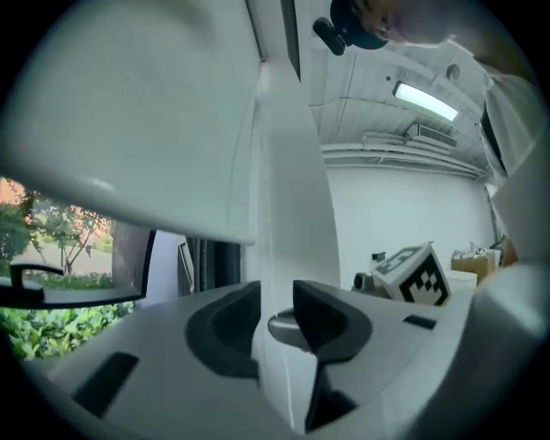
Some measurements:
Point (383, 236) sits 1574 mm from the camera.
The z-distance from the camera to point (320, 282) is 252 mm.
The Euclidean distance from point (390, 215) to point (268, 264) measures 2247 mm.
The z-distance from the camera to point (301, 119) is 361 mm.
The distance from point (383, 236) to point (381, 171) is 1124 mm.
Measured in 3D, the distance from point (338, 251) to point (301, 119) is 416 mm.
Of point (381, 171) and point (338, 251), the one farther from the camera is point (381, 171).
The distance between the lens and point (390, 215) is 1620 mm.
